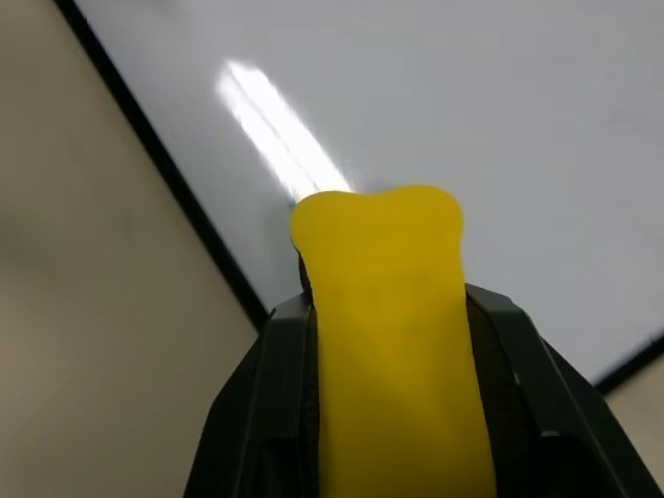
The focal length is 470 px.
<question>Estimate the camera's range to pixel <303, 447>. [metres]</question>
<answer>about 0.06 metres</answer>
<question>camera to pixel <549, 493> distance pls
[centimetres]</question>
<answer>about 6 centimetres</answer>
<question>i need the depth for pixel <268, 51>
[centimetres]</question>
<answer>about 12 centimetres</answer>
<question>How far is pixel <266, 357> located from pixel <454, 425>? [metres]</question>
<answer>about 0.03 metres</answer>
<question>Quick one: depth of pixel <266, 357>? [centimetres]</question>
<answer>about 7 centimetres</answer>
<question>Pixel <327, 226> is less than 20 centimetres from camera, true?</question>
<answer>yes</answer>
